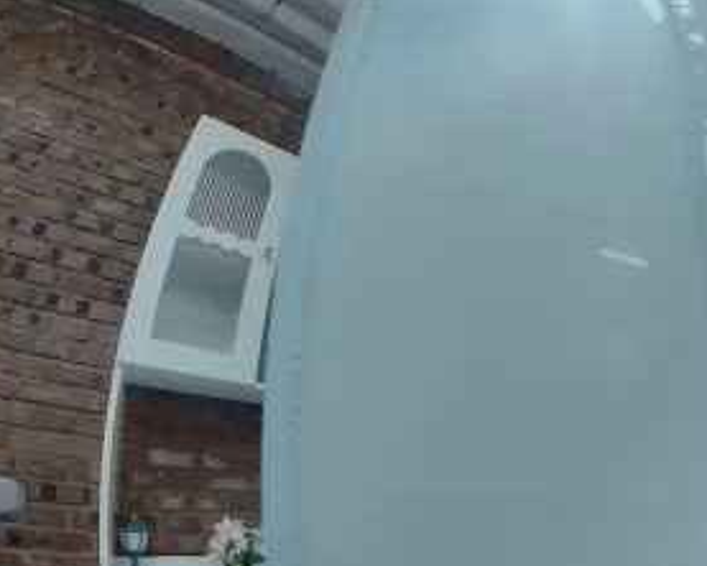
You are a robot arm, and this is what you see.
Operator: For this image, determine the depth of pixel column 261, row 197.
(A) 381.9 cm (B) 109.9 cm (C) 166.5 cm (D) 252.2 cm
Robot: B
Operator: At what distance from the camera does pixel column 450, row 172 appear?
(A) 6.6 cm (B) 4.0 cm (C) 18.4 cm (D) 11.0 cm
Robot: A
Operator: Which is at less depth: pixel column 284, row 59 or pixel column 162, row 309?
(A) pixel column 162, row 309 (B) pixel column 284, row 59
Robot: A
Operator: Say which is nearer to the lens: pixel column 169, row 286 or pixel column 322, row 475.
(A) pixel column 322, row 475 (B) pixel column 169, row 286
Robot: A
Operator: Estimate the real-world distance between pixel column 162, row 309 and pixel column 169, row 286.
(A) 5.5 cm (B) 2.6 cm
Robot: A
Operator: Say the depth of pixel column 476, row 156.
(A) 6.5 cm (B) 14.0 cm (C) 3.0 cm
Robot: A
